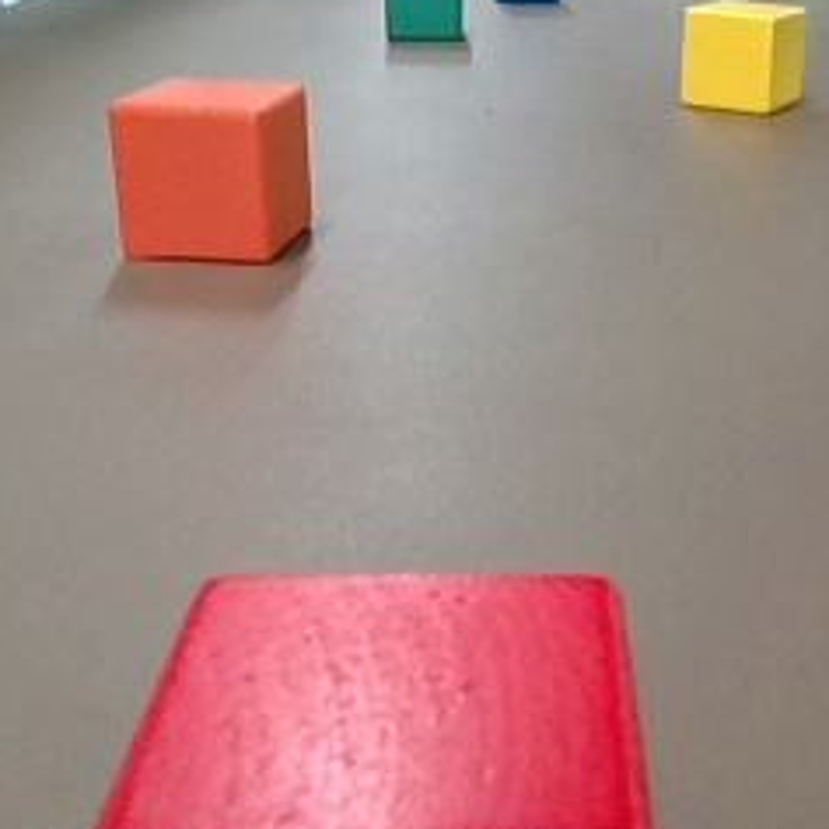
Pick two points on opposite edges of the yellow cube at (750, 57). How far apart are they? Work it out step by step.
Actual size ≈ 6.1 cm
Endpoints: (683, 57), (802, 57)
Size in pixels = 802 - 683 = 119 px
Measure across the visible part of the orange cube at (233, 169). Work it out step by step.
Actual size ≈ 5.9 cm
Endpoints: (117, 169), (306, 169)
Size in pixels = 306 - 117 = 189 px
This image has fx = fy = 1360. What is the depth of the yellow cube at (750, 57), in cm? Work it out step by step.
Distance = focal length × actual size / size in pixels = 1360 × 6.1 / 119 = 69.7 cm
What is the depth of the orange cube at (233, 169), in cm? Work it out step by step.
Distance = focal length × actual size / size in pixels = 1360 × 5.9 / 189 = 42.5 cm
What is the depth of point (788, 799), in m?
0.195
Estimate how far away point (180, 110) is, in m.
0.413
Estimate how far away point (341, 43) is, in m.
0.876
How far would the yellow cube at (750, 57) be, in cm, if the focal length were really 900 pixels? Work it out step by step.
Distance = focal length × actual size / size in pixels = 900 × 6.1 / 119 = 46.1 cm
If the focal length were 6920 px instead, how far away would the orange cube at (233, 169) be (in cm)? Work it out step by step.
Distance = focal length × actual size / size in pixels = 6920 × 5.9 / 189 = 216.0 cm
